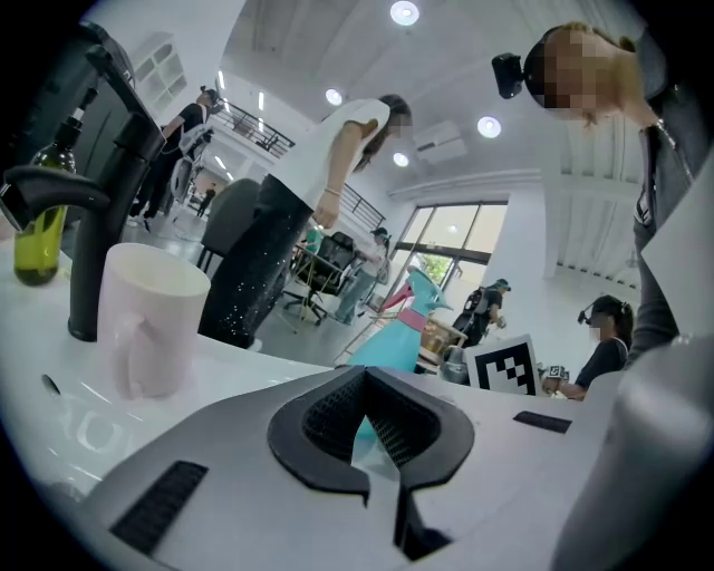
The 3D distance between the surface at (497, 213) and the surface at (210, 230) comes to 5.4 m.
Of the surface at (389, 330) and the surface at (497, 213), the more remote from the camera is the surface at (497, 213).
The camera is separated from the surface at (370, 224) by 6.6 m.
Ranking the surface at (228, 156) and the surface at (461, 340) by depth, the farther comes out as the surface at (228, 156).
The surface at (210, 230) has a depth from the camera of 0.6 m.
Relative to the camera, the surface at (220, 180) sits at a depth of 3.7 m.
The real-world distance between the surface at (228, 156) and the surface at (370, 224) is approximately 5.5 m.
